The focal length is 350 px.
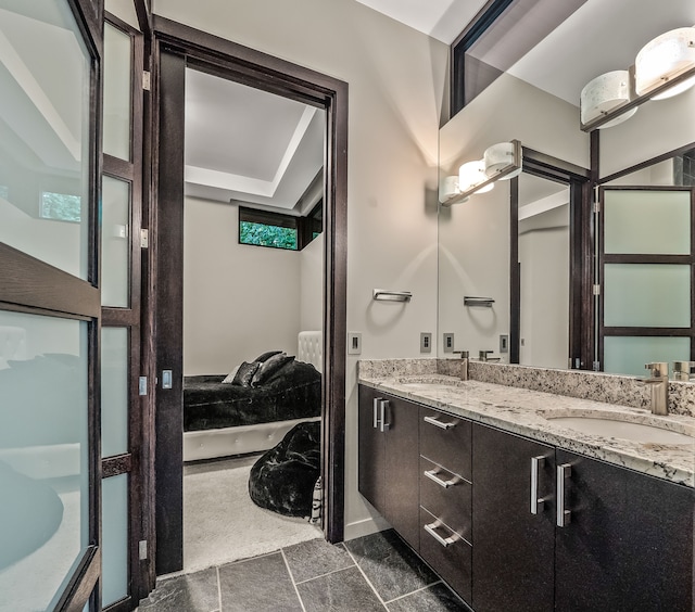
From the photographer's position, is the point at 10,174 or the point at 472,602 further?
the point at 472,602

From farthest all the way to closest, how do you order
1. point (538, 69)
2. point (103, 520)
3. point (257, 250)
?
point (257, 250) → point (538, 69) → point (103, 520)

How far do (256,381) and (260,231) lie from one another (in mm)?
2466

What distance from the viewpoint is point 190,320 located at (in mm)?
4465

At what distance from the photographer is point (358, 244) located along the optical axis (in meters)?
2.01

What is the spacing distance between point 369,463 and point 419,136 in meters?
2.00

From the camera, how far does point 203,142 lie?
3676 mm

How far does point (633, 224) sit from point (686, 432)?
0.79 meters

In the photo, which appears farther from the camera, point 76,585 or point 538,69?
point 538,69

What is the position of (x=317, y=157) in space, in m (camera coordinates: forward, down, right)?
(3.65, -1.55, -0.31)

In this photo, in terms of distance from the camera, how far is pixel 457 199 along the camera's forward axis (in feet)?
7.25

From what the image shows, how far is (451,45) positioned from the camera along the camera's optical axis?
235 cm

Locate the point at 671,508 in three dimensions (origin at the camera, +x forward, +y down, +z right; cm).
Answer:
(69, 40, 64)

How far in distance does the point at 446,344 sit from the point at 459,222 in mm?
782

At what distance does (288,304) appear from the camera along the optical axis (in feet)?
16.9

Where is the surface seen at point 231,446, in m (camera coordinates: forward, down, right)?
(3.00, 1.21, -0.99)

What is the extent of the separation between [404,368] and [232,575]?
1.34 metres

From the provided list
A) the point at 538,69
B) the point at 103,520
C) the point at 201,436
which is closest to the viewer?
the point at 103,520

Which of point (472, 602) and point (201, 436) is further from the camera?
point (201, 436)

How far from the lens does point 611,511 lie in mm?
787

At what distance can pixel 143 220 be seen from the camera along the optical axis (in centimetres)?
153

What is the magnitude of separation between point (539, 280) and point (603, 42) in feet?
3.38

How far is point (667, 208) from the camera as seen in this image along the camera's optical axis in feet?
4.15
